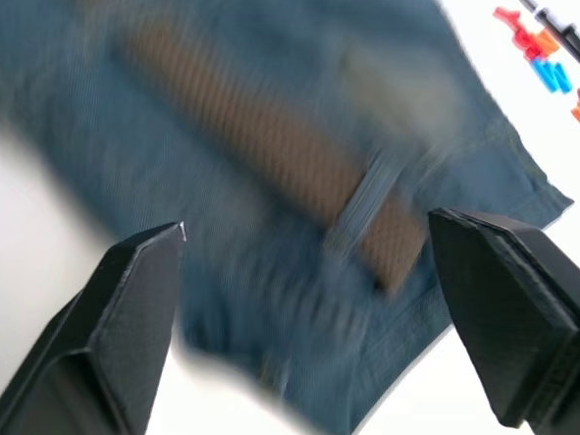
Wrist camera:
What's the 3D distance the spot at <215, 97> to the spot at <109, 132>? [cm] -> Roughly 4.6 cm.
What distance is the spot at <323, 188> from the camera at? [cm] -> Roughly 16.5 cm.
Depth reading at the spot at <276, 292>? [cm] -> Roughly 14.9 cm.
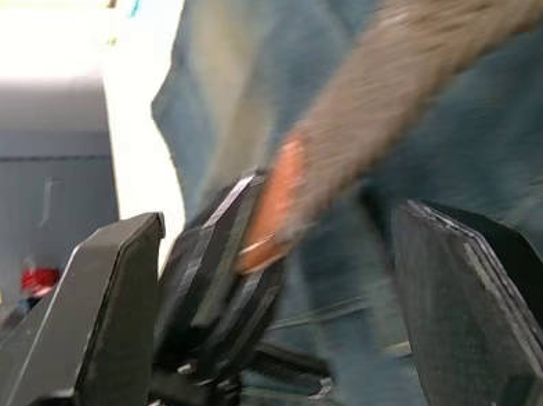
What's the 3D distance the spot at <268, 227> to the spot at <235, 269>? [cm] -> Roughly 2.2 cm.
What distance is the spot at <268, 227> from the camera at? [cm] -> Roughly 14.5 cm.
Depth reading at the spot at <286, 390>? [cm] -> Roughly 24.3 cm.
